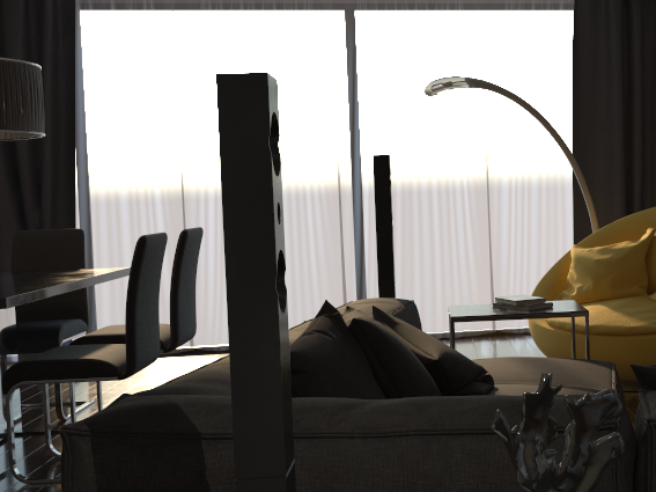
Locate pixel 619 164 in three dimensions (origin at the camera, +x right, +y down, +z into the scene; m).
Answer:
(2.09, -0.59, 7.12)

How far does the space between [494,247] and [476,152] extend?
0.73 metres

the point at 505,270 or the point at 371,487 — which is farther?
the point at 505,270

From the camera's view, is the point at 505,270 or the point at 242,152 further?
the point at 505,270

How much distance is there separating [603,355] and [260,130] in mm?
4061

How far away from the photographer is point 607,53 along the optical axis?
713 cm

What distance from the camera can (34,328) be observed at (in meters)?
5.52

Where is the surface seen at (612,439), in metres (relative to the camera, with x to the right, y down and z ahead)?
(0.39, 0.27, 1.36)

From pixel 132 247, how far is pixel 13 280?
2.62m

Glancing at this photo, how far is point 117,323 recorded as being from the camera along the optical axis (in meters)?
7.59

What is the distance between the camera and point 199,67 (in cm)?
754

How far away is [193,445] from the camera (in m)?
1.95

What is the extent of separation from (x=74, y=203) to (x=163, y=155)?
2.20 ft

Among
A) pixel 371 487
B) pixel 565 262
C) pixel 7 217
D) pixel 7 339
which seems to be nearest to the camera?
pixel 371 487

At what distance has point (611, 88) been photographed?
712 centimetres

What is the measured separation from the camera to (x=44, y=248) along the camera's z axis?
5951 millimetres

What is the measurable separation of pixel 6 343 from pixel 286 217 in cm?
273

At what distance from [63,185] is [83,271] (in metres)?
2.15

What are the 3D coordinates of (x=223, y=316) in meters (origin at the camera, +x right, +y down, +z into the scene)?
(-0.73, 0.51, 7.58)

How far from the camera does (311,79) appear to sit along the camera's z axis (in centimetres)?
752

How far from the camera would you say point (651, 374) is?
199 centimetres

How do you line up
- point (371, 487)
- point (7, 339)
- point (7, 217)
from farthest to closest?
point (7, 217), point (7, 339), point (371, 487)

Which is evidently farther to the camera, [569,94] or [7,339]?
[569,94]
